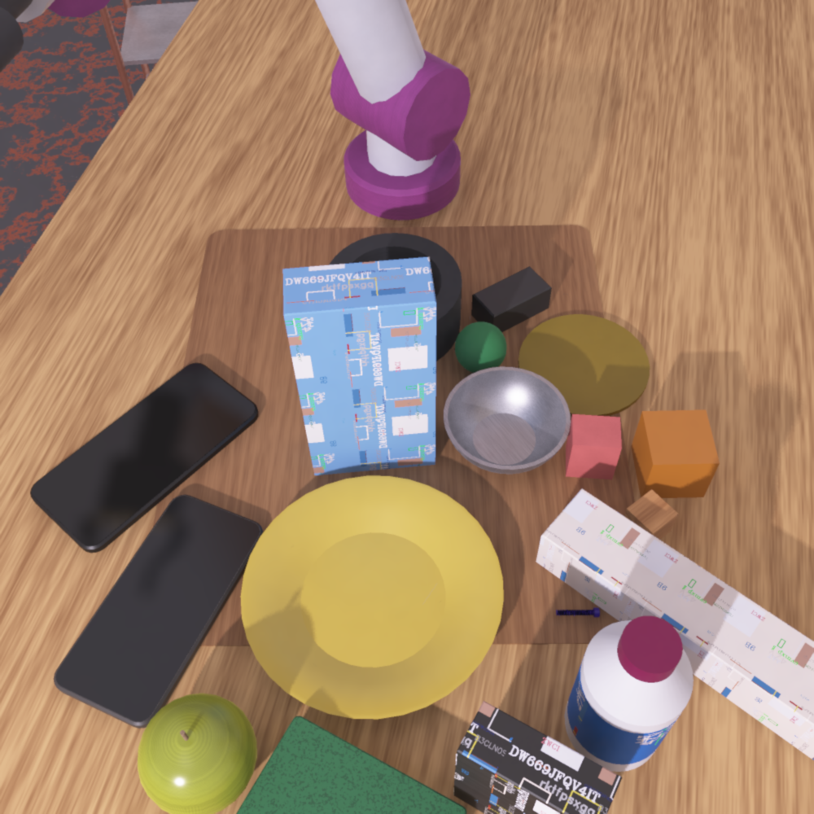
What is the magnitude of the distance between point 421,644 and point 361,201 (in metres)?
0.412

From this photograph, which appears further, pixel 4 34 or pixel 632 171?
pixel 632 171

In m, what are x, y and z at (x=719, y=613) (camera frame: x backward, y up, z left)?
(-0.550, -0.124, -0.188)

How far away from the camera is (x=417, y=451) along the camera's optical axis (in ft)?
2.119

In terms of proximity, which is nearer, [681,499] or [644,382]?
[681,499]

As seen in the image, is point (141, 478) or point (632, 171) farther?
point (632, 171)

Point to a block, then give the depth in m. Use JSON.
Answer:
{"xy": [512, 299], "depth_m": 0.721}

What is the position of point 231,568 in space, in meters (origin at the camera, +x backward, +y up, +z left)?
(-0.608, -0.108, 0.117)

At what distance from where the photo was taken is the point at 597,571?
1.865 ft

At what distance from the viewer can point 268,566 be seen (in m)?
0.601

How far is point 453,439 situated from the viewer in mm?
637

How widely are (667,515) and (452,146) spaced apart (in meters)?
0.399

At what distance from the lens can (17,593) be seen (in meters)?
0.611

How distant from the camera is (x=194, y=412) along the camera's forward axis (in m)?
0.685

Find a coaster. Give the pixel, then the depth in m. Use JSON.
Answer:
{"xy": [588, 363], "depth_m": 0.710}

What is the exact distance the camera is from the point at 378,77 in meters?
0.707

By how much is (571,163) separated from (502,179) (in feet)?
0.229

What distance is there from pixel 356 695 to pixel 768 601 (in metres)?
0.274

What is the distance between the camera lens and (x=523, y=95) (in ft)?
3.032
